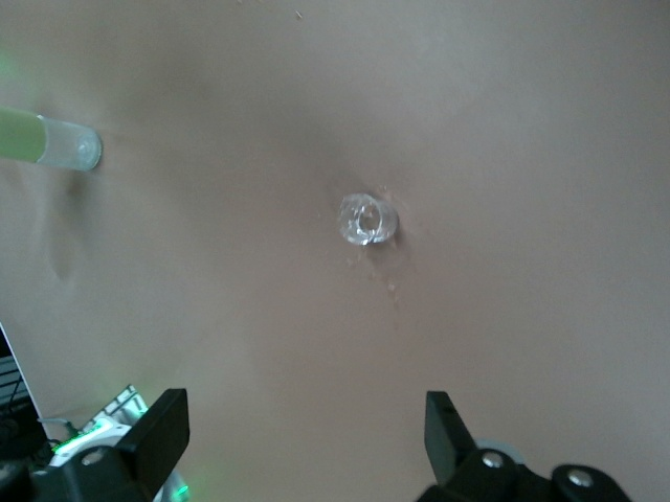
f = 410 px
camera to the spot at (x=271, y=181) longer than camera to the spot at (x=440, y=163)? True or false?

true

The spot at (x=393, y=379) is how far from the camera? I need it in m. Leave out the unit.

0.460

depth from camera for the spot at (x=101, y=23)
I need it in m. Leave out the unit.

0.649

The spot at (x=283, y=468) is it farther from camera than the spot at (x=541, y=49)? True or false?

true

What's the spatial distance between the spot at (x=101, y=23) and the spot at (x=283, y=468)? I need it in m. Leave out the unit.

0.735

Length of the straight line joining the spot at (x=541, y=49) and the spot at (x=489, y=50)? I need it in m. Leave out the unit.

0.048

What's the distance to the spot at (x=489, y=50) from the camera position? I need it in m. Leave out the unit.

0.402

